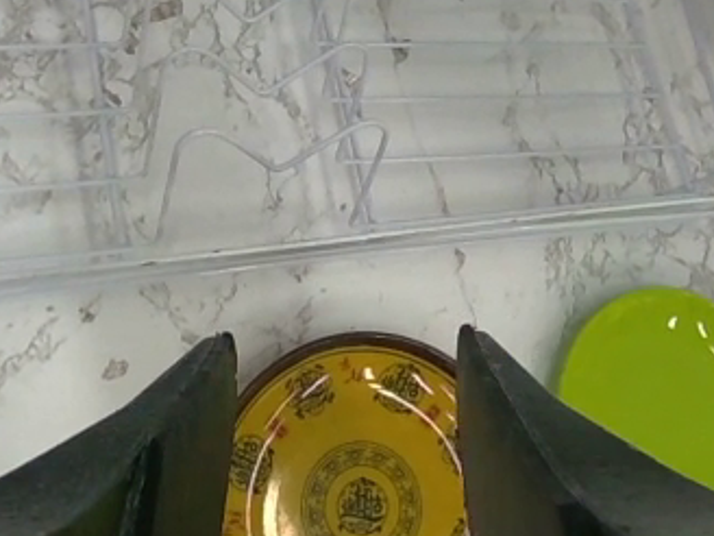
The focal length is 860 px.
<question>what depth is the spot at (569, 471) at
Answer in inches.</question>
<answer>about 3 inches</answer>
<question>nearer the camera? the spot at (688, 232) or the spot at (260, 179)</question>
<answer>the spot at (260, 179)</answer>
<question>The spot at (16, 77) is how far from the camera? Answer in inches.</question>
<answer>about 14 inches</answer>
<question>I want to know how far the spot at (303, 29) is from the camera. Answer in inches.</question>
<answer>about 17 inches</answer>
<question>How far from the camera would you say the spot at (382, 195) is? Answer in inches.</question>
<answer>about 16 inches</answer>
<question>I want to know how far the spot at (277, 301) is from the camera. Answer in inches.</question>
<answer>about 15 inches</answer>
